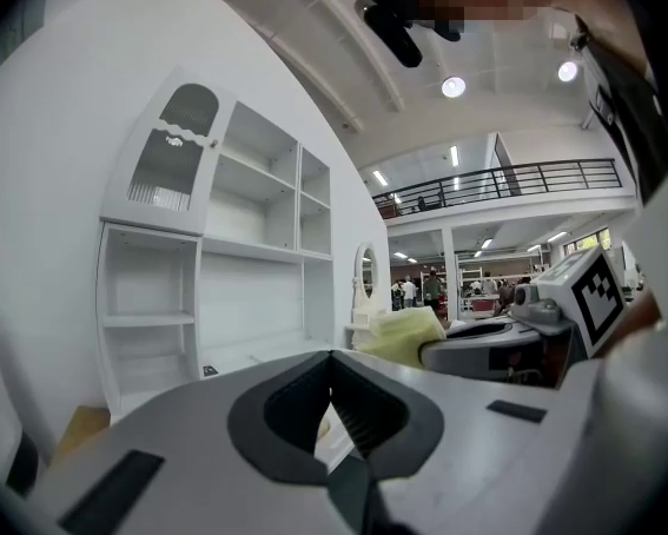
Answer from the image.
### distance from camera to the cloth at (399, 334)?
6.3 in

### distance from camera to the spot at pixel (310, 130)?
53.9 in

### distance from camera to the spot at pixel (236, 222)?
31.0 in

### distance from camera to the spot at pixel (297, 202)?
32.1 in

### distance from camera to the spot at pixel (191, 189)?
16.5 in

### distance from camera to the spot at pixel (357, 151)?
181.0 in

